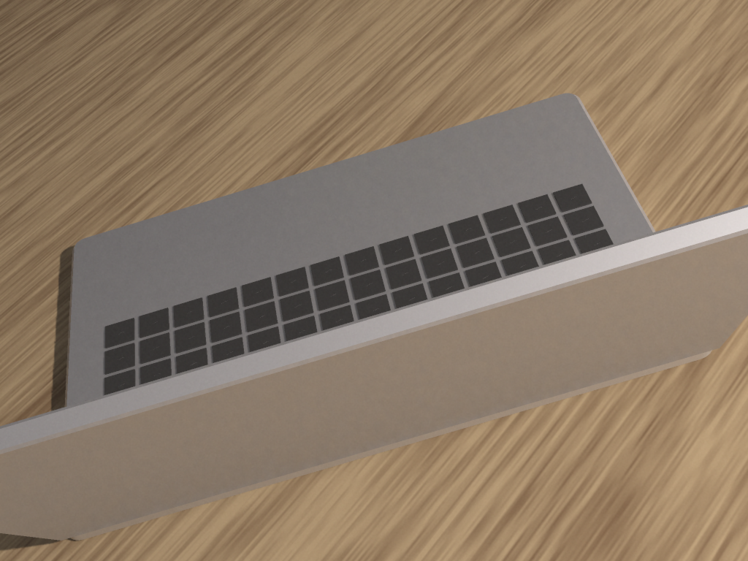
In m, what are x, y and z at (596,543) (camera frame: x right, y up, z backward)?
(0.089, -0.105, -0.445)

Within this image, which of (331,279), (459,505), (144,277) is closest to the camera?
(459,505)

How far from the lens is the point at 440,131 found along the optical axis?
2.107ft

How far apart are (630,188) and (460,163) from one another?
97 mm

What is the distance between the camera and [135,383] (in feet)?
1.820

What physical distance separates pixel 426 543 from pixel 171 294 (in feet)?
0.697

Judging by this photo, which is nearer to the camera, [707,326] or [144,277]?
[707,326]

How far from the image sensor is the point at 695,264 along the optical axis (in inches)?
12.96

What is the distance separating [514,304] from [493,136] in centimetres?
32.4

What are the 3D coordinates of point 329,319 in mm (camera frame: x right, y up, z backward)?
(-22, -19, -553)

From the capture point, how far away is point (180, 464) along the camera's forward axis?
40.7 centimetres

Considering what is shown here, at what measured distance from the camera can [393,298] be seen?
21.82 inches

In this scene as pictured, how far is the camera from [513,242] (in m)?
0.561

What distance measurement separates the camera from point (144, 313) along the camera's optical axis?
1.937ft

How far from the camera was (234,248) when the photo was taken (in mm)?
611

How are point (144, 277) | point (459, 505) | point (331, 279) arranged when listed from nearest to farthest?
point (459, 505) < point (331, 279) < point (144, 277)

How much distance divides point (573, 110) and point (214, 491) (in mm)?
298

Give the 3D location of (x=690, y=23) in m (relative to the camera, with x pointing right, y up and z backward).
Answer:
(0.195, 0.158, -0.681)

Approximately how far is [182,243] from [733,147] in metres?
0.306

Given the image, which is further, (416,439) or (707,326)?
(416,439)

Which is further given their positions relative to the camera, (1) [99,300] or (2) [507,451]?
(1) [99,300]

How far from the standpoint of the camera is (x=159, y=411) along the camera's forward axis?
0.323 m

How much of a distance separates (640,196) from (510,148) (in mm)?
79
